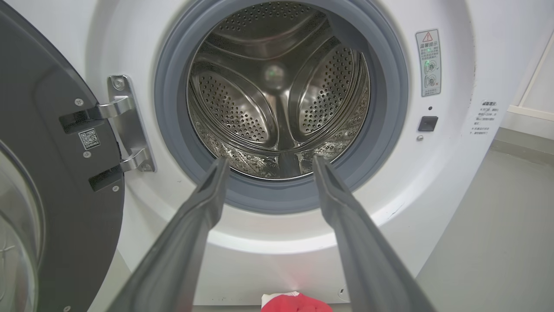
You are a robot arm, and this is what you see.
> Estimate the real-world distance between point (166, 67) and point (316, 232). I need it in centimetres.
Approx. 36.1 centimeters.
> Is point (411, 33) nearer to the camera than point (343, 155), or the other way round?
Point (411, 33).
> Depth reading at point (316, 232) in centimetres?
Approx. 40.0 centimeters.
> Taking depth into account, what's the distance between point (411, 33) and point (343, 155) in centimetres?
Approx. 21.2 centimeters.
> What distance is point (217, 99) from the camera at in centimetres?
Approx. 68.2 centimeters.
> How far apart are point (98, 244) and point (217, 99) in real space, point to point in centimetres?
Approx. 50.5 centimeters.
> Depth to point (166, 67), please. I need it in centimetres.
Approx. 25.9 centimeters.
